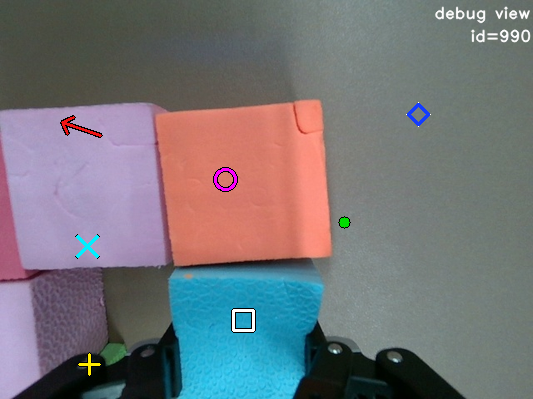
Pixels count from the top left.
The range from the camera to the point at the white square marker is 0.12 metres.
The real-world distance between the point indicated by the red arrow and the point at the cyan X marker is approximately 0.05 metres.
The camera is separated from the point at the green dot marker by 0.18 metres.
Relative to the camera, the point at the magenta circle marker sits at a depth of 0.12 metres.
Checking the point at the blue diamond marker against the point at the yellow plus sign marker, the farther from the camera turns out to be the point at the blue diamond marker.
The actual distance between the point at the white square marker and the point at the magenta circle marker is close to 0.05 metres.
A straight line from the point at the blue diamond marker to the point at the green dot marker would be 0.07 metres long.
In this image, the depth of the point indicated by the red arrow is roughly 0.12 metres.
